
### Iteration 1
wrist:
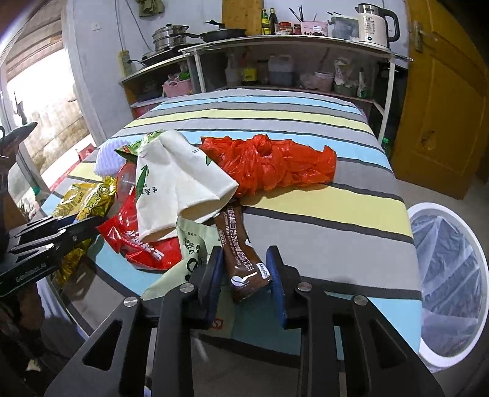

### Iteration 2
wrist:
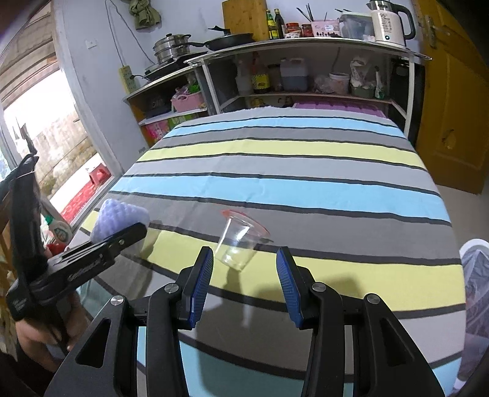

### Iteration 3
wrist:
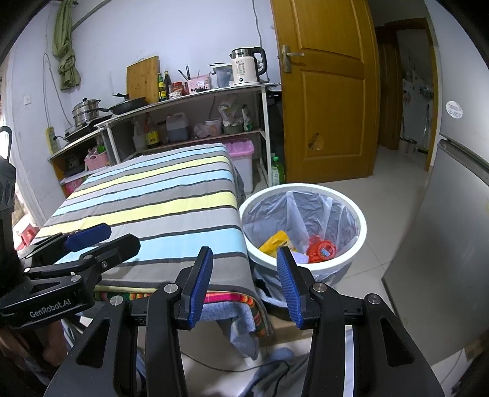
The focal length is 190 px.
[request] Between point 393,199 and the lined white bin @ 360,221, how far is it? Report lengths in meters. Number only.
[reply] 1.194
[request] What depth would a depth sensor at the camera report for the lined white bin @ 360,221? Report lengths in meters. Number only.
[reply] 0.288
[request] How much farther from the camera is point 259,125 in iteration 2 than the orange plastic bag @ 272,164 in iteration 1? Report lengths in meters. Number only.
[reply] 0.216
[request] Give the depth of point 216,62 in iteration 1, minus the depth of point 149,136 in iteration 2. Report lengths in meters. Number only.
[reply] -0.333
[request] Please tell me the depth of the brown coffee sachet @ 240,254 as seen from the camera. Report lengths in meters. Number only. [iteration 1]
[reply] 0.117
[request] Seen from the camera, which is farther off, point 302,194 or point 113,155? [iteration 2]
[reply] point 113,155
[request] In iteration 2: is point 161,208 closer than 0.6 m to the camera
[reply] yes
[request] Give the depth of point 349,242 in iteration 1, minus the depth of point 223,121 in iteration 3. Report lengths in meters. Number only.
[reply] -1.139
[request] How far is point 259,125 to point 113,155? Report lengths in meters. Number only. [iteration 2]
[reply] 1.233
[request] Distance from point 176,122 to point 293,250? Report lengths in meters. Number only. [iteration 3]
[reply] 1.208
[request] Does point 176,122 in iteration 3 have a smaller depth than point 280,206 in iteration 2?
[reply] no
